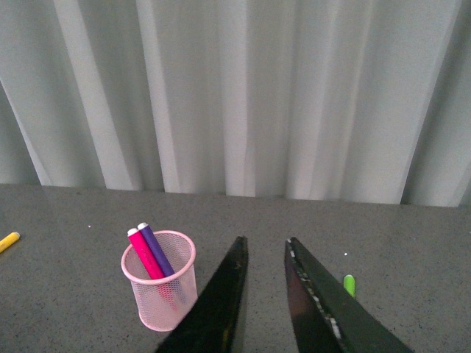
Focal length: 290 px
Prompt: TCP to the green pen near (x=349, y=281), side/vertical/depth components?
Response: 15.6 centimetres to the right; 26.9 centimetres down; 21.7 centimetres forward

